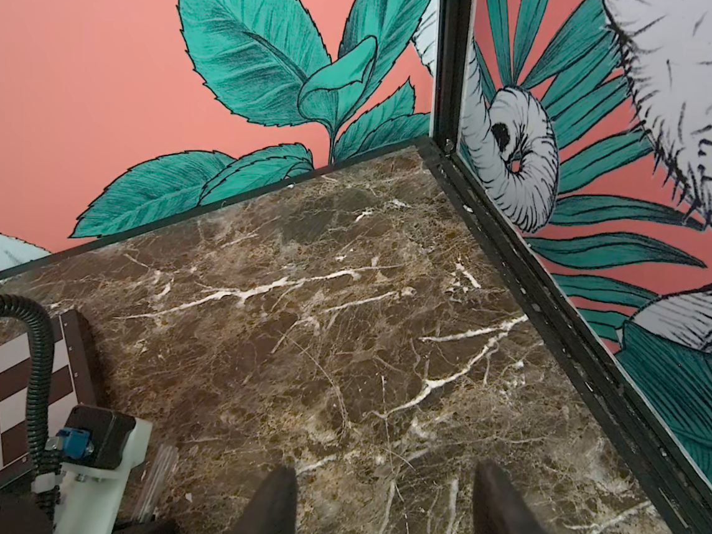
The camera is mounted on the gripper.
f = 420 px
The picture puts the surface at (666, 472) at a depth of 366 mm.
Along the camera's viewing axis, the surface at (483, 295) is 465 mm out.
The camera sees the surface at (37, 209) at a depth of 547 mm.
